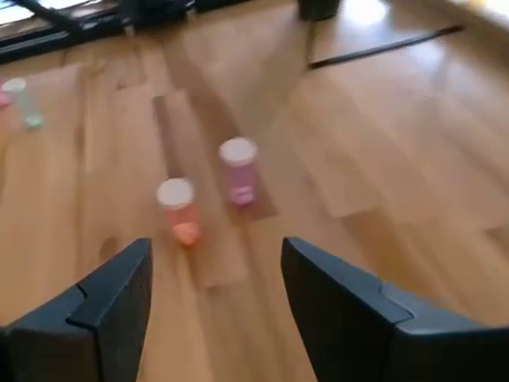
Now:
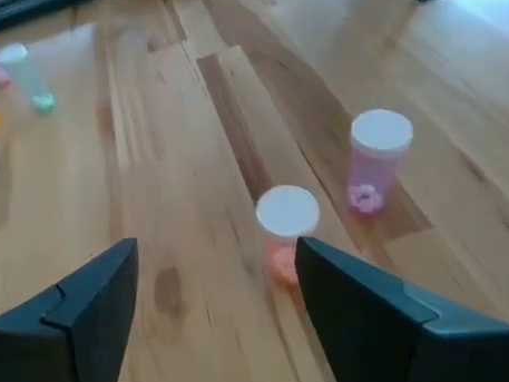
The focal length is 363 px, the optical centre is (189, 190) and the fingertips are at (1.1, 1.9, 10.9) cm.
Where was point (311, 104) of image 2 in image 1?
[223, 135]
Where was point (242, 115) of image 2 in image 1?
[176, 139]
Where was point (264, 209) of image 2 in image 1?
[161, 194]
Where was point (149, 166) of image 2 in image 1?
[107, 171]
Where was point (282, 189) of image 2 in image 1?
[174, 181]
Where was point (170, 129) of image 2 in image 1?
[126, 147]
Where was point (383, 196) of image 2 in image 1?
[253, 194]
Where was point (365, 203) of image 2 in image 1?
[241, 198]
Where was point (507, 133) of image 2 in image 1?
[336, 159]
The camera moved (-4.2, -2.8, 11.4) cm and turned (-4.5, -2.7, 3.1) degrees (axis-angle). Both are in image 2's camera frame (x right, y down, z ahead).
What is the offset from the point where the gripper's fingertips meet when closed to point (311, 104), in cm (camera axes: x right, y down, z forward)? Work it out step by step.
Match in image 1: (223, 135)
Lens distortion: small
Without the rotation = (223, 135) rotated by (4.5, 2.7, -3.1) degrees = (237, 103)
Parallax in x = 237 - 311 = -74 px
Pixels from centre = 237 - 189 = 48 px
Depth = (focal length * move right - pixels from centre * move ahead) / parallax = (363 * (-4.2) - 48 * 11.4) / (-74) = (-1524.6 - 547.2) / (-74) = -2071.8 / (-74) = 28.0 cm
Right of the camera = (x - centre x) * depth / focal length = (311 - 189) * 28.0 / 363 = 9.4 cm
Down from the camera = (y - centre y) * depth / focal length = (104 - 190) * 28.0 / 363 = -6.6 cm
From the fingertips = (right, down, depth) - fingertips = (9.4, -6.6, 28.0) - (1.1, 1.9, 10.9) = (8.3, -8.5, 17.1) cm
Is that point where the fingertips would close? no
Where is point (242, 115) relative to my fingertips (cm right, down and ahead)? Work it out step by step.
Match in image 1: (176, 139)
Lens distortion: small
Without the rotation = (176, 139) rotated by (4.5, 2.7, -3.1) degrees = (189, 110)
Parallax in x = 189 - 242 = -53 px
Pixels from centre = 189 - 189 = 0 px
Depth = (focal length * move right - pixels from centre * move ahead) / parallax = (363 * (-4.2) - 0 * 11.4) / (-53) = (-1524.6 - 0) / (-53) = -1524.6 / (-53) = 28.8 cm
Right of the camera = (x - centre x) * depth / focal length = (242 - 189) * 28.8 / 363 = 4.2 cm
Down from the camera = (y - centre y) * depth / focal length = (115 - 190) * 28.8 / 363 = -6.0 cm
From the fingertips = (right, down, depth) - fingertips = (4.2, -6.0, 28.8) - (1.1, 1.9, 10.9) = (3.1, -7.9, 17.9) cm
Is that point where the fingertips would close? no
